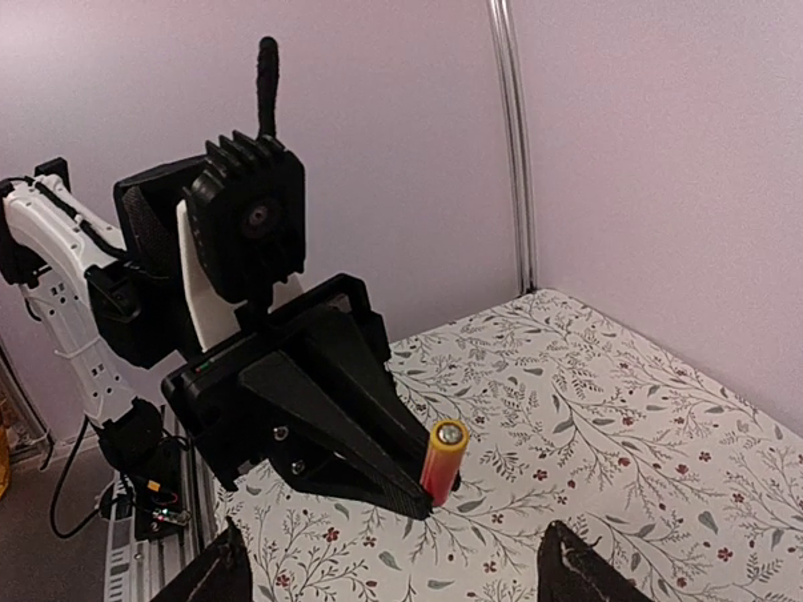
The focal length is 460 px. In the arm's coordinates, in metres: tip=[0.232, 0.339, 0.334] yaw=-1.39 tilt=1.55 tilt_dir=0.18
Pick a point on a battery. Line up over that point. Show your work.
Battery: pixel (448, 438)
Where the gripper would land: below the image
Gap right in the image ≈ 0.016 m
Gap up in the image ≈ 0.033 m
Image right, in the arm's axes = (cos(yaw), sin(yaw)) = (cos(-1.39), sin(-1.39)) = (0.180, -0.984)
Image up, in the arm's axes = (-sin(yaw), cos(yaw)) = (0.984, 0.180)
Move = gap right × image right + gap up × image up = 0.016 × (0.180, -0.984) + 0.033 × (0.984, 0.180) = (0.035, -0.010) m
New position = tip + move = (0.232, 0.339) + (0.035, -0.010) = (0.267, 0.329) m
Length of the move = √(0.035² + (-0.010)²) = 0.036 m
Already lined up (within 0.02 m)? 0.036 ≥ 0.02, so no
